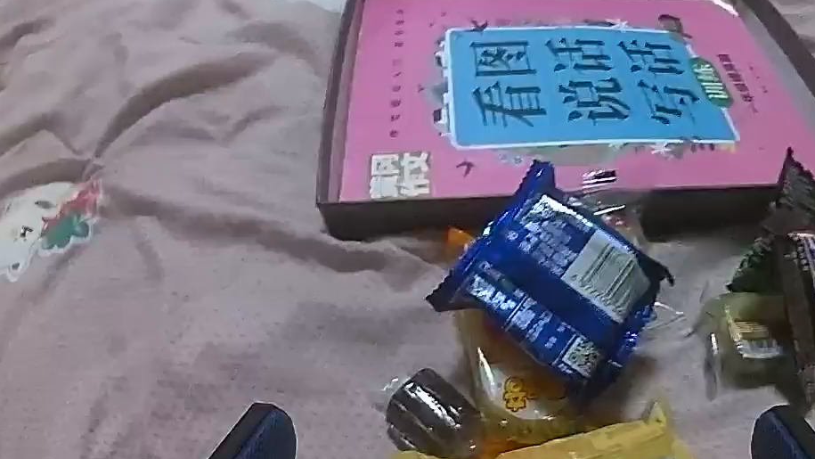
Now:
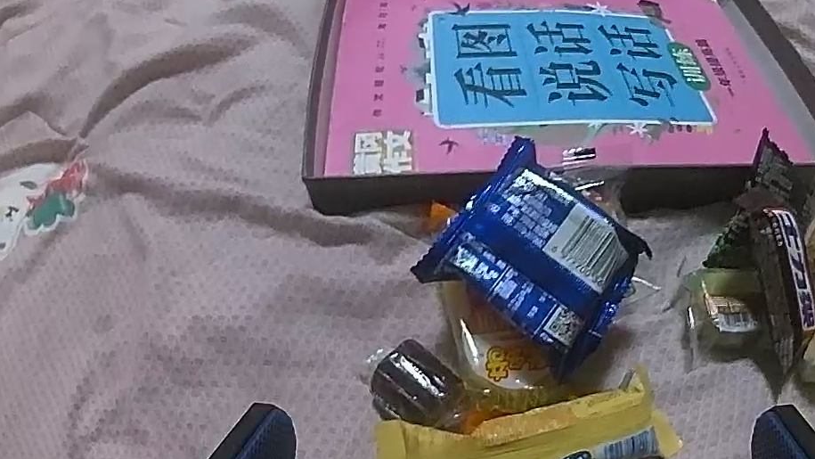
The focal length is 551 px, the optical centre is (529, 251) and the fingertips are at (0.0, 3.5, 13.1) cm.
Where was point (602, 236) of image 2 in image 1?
[623, 264]
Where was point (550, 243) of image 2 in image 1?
[569, 272]
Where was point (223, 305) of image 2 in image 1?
[236, 331]
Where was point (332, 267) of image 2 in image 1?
[347, 294]
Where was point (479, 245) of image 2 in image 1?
[496, 274]
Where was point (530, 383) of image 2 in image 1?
[549, 414]
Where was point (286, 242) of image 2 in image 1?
[300, 268]
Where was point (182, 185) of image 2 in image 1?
[195, 208]
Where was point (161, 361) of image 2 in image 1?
[174, 387]
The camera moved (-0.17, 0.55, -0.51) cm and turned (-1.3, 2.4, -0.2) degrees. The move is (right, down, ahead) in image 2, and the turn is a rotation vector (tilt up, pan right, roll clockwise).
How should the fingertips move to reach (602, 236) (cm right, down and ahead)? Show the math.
In image 1: (623, 264)
Lens distortion: small
Without the rotation = (623, 264) rotated by (1.3, -2.4, 0.2) degrees = (599, 252)
Parallax in y = 252 - 236 = 16 px
Pixels from centre = 252 - 251 = 1 px
Depth = (focal length * move down - pixels from centre * move ahead) / parallax = (551 * 0.55 - 1 * (-0.51)) / 16 = (303.05 - (-0.51)) / 16 = 303.56 / 16 = 19.0 cm
Right of the camera = (x - centre x) * depth / focal length = (602 - 529) * 19.0 / 551 = 2.5 cm
Down from the camera = (y - centre y) * depth / focal length = (236 - 251) * 19.0 / 551 = -0.5 cm
From the fingertips = (right, down, depth) - fingertips = (2.5, -0.5, 19.0) - (0.0, 3.5, 13.1) = (2.5, -4.0, 5.9) cm
Between the fingers? no
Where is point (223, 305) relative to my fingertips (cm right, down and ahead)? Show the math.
In image 1: (236, 331)
Lens distortion: too large to triangulate
Estimated depth ≈ 19.9 cm
Right of the camera ≈ -12.5 cm
Down from the camera ≈ 2.2 cm
From the fingertips = (right, down, depth) - fingertips = (-12.5, 2.2, 19.9) - (0.0, 3.5, 13.1) = (-12.5, -1.3, 6.8) cm
Between the fingers? no
